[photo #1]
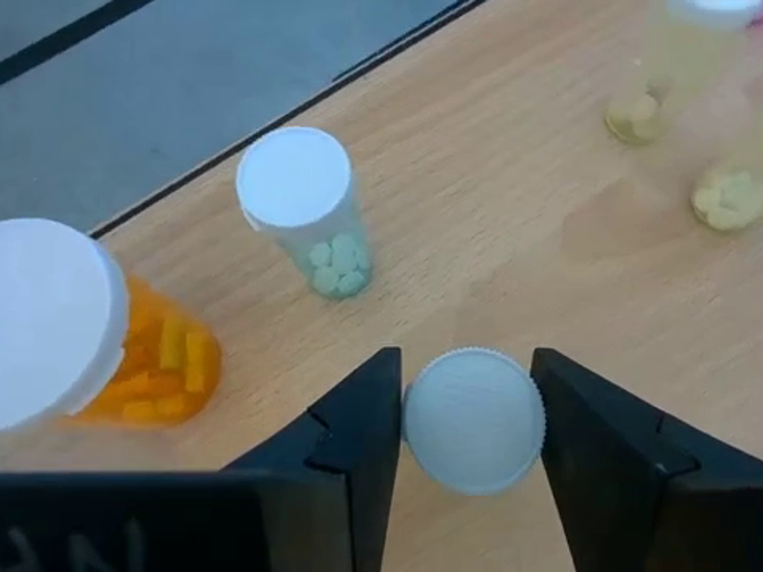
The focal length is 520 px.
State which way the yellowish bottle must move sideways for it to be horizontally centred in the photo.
left

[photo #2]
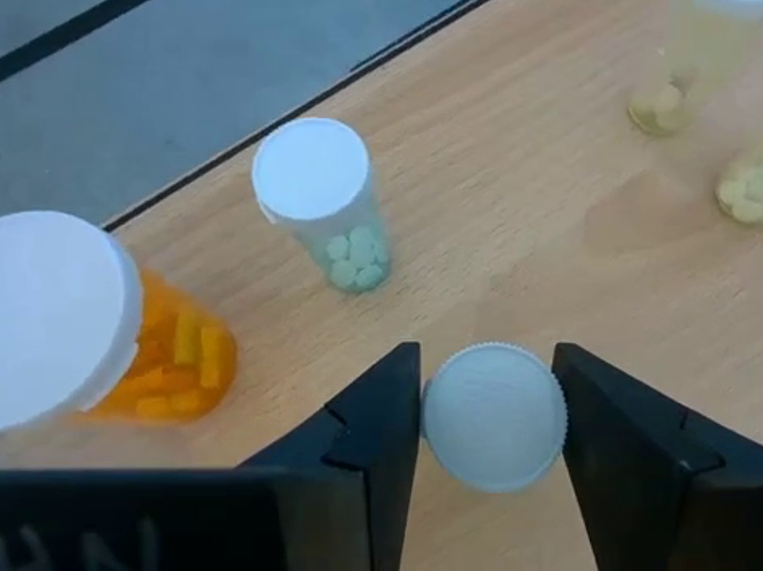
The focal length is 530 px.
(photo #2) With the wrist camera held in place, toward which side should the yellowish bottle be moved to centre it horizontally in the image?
left

